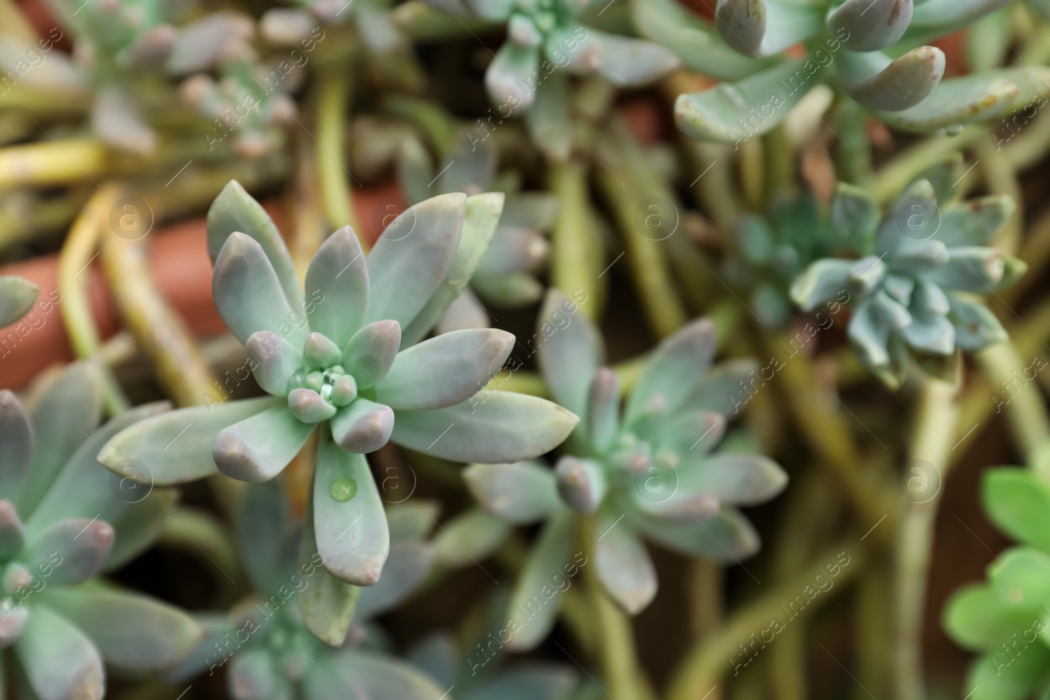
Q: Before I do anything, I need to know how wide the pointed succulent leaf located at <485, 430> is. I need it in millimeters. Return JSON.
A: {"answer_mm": 12}
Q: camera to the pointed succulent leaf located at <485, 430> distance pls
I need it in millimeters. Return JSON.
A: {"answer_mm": 205}
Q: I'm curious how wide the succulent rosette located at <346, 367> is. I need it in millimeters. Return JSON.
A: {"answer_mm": 71}
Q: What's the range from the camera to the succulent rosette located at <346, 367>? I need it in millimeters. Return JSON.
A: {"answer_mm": 211}
